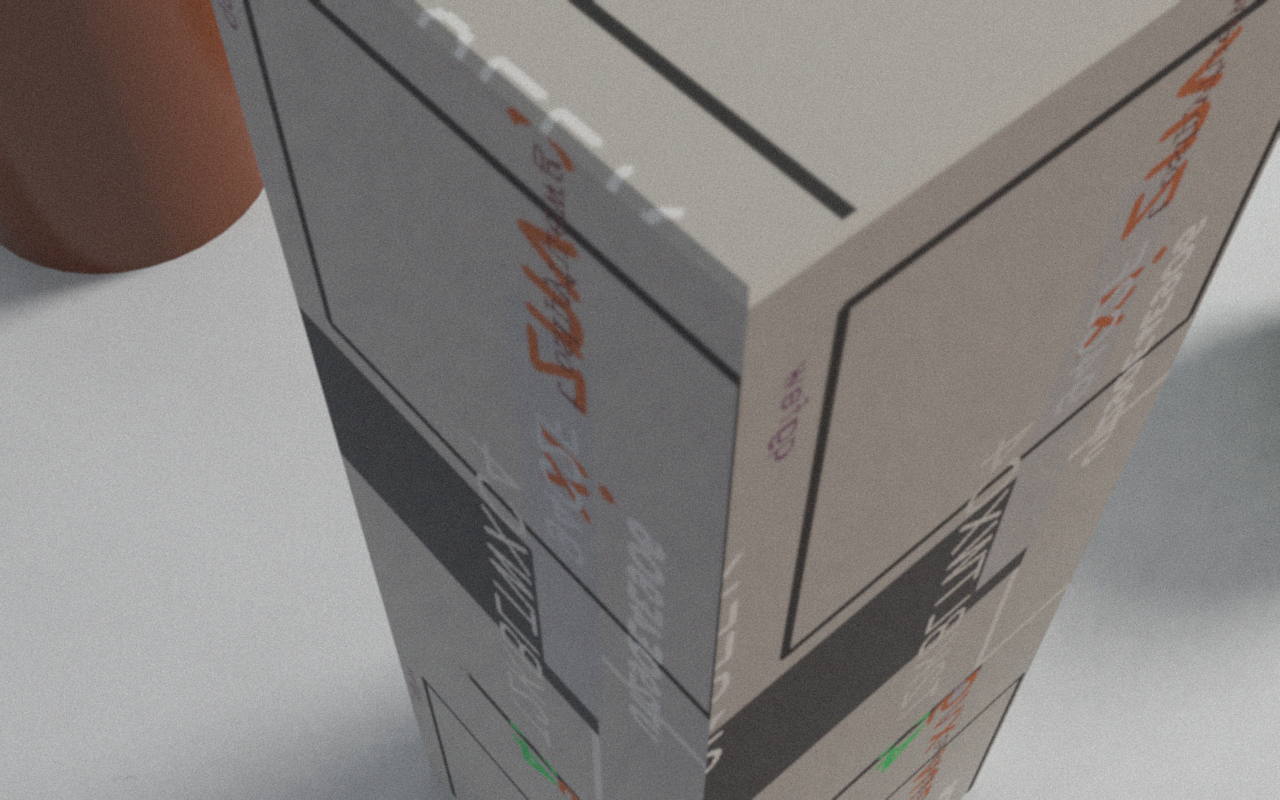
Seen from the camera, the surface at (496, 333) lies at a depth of 131 mm.
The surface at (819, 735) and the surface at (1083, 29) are 95 mm apart.
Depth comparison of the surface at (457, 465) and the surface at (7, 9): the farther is the surface at (7, 9).
